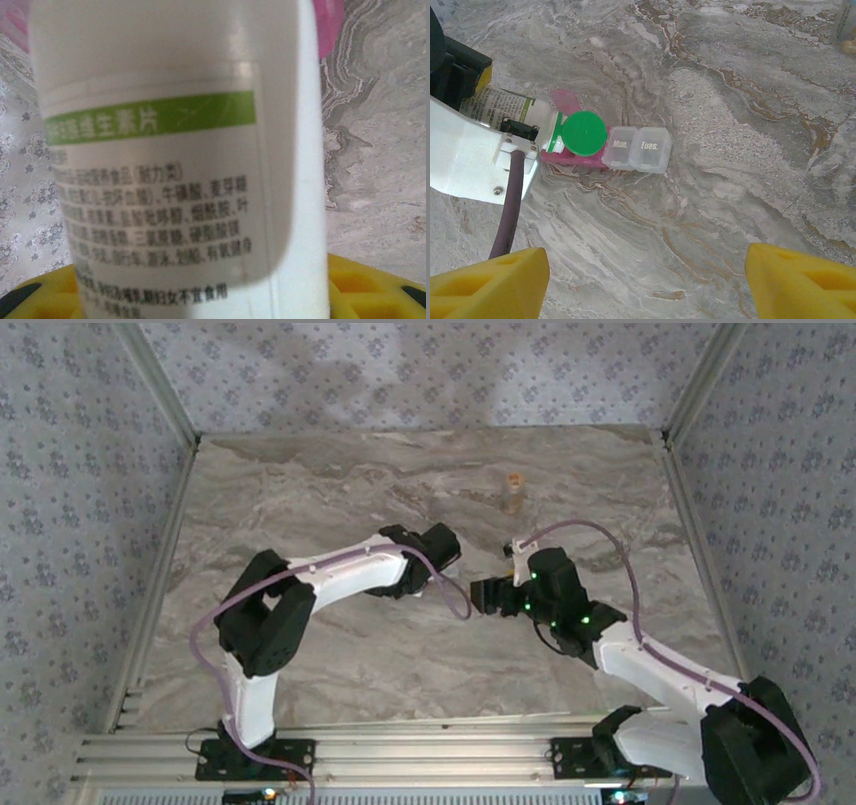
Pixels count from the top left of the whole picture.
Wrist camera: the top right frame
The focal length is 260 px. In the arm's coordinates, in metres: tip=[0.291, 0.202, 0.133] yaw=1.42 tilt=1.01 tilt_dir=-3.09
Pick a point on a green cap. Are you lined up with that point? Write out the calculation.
Green cap: at (583, 133)
Spot straight below the gripper: (696, 284)
Error right in the picture ≈ -0.073 m
Error up in the picture ≈ 0.116 m
Picture right, in the arm's axes = (cos(yaw), sin(yaw)) = (cos(1.42), sin(1.42)) = (0.150, 0.989)
Picture up, in the arm's axes = (-sin(yaw), cos(yaw)) = (-0.989, 0.150)
Move = error right × picture right + error up × picture up = -0.073 × (0.150, 0.989) + 0.116 × (-0.989, 0.150) = (-0.126, -0.055) m
Target = tip + move = (0.291, 0.202) + (-0.126, -0.055) = (0.165, 0.147) m
Length of the move = √((-0.126)² + (-0.055)²) = 0.137 m
Lined up (within 0.02 m)? 0.137 ≥ 0.02, so no
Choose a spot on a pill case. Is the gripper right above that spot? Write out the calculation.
Pill case: at (634, 149)
Spot straight below the gripper: (696, 284)
Error right in the picture ≈ -0.038 m
Error up in the picture ≈ 0.109 m
Picture right, in the arm's axes = (cos(yaw), sin(yaw)) = (cos(1.42), sin(1.42)) = (0.150, 0.989)
Picture up, in the arm's axes = (-sin(yaw), cos(yaw)) = (-0.989, 0.150)
Move = error right × picture right + error up × picture up = -0.038 × (0.150, 0.989) + 0.109 × (-0.989, 0.150) = (-0.114, -0.021) m
Target = tip + move = (0.291, 0.202) + (-0.114, -0.021) = (0.177, 0.181) m
Length of the move = √((-0.114)² + (-0.021)²) = 0.116 m
Lined up (within 0.02 m)? 0.116 ≥ 0.02, so no
